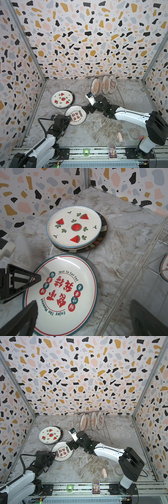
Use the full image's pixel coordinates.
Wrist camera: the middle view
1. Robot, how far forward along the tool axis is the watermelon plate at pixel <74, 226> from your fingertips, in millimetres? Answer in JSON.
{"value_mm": 299}
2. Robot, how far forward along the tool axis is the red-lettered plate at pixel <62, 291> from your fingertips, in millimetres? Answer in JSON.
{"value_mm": 126}
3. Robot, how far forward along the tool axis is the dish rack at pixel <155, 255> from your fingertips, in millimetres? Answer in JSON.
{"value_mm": 202}
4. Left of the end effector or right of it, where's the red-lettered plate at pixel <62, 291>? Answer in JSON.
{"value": "left"}
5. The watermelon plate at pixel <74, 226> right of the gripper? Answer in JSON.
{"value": false}
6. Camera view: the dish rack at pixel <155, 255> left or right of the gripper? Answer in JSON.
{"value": "right"}
